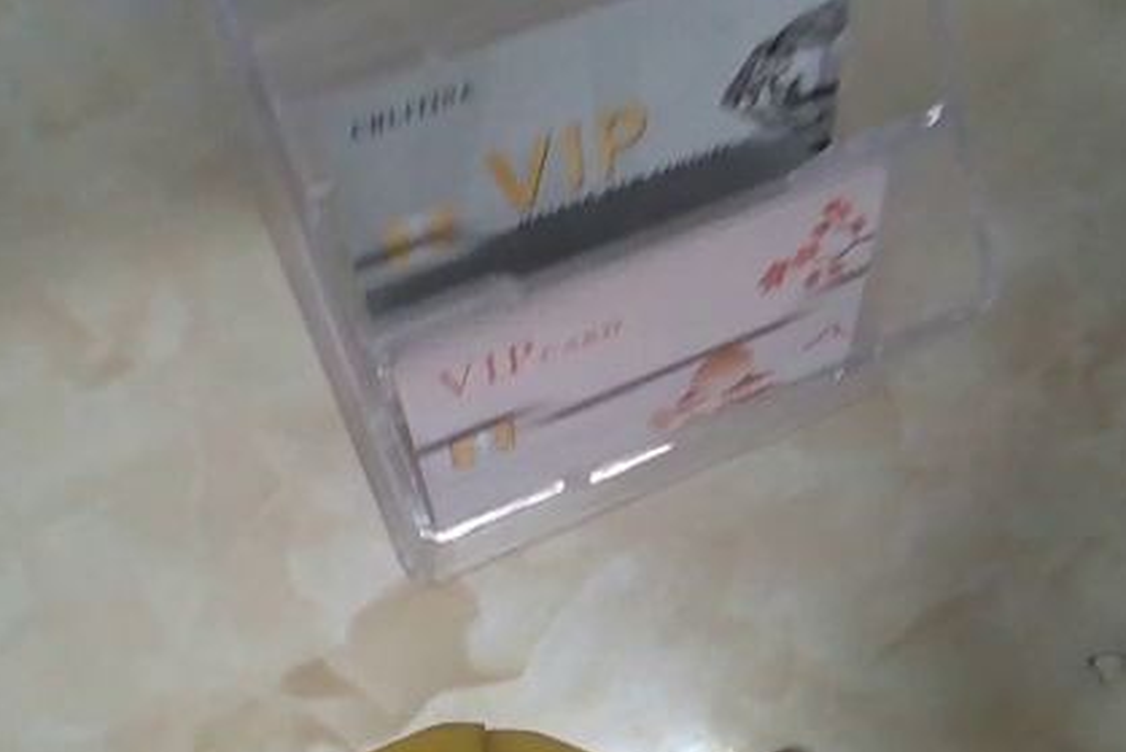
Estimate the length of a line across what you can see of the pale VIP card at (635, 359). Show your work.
Physical size ≈ 8.6 cm
Endpoints: (416, 450), (872, 263)
Size in pixels = √((872 − 416)² + (450 − 263)²) = 493 px
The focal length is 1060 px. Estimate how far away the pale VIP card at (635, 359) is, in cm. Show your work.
Depth = focal length × physical size ÷ size in pixels = 1060 × 8.6 ÷ 493 = 18.5 cm
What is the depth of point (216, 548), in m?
0.197
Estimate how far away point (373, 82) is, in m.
0.141
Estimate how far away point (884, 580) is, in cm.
22.4
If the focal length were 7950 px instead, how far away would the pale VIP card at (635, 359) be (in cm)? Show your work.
Depth = focal length × physical size ÷ size in pixels = 7950 × 8.6 ÷ 493 = 138.7 cm
